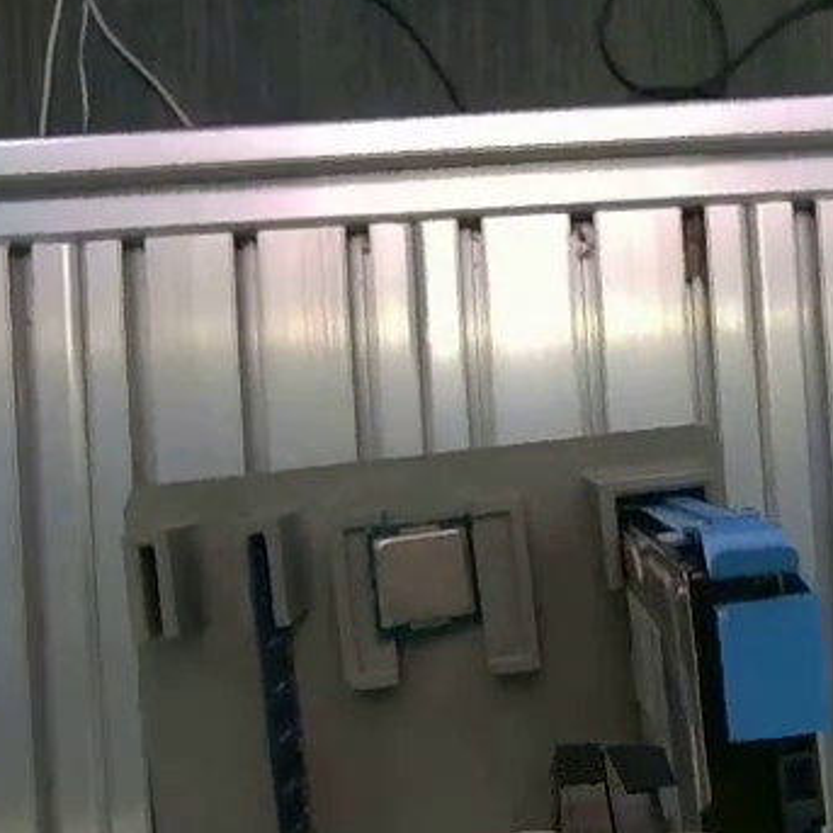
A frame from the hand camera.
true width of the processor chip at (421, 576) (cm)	3.2
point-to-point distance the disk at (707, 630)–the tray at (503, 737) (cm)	16.6
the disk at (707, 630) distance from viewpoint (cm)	18.5
